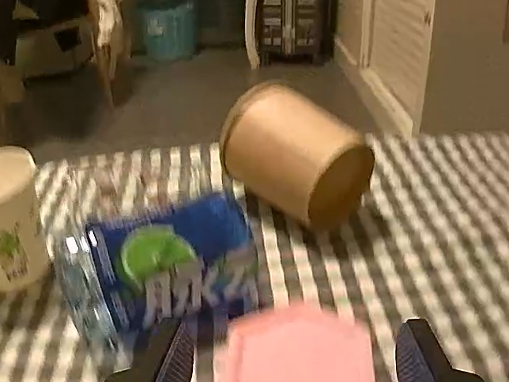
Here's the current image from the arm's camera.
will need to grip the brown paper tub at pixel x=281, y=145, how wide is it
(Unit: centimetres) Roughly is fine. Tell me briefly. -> I'd put it at 7 cm.
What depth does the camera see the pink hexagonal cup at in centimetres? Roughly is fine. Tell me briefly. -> That's 14 cm.
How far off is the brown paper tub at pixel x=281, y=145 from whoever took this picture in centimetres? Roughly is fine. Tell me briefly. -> Somewhere near 33 cm.
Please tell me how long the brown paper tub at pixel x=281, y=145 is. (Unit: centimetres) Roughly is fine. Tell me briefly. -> Estimated 11 cm.
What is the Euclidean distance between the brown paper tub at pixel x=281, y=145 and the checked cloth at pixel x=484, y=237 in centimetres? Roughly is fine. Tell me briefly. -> Approximately 16 cm.
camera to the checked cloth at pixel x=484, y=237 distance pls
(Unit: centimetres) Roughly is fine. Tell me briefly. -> Somewhere near 34 cm.
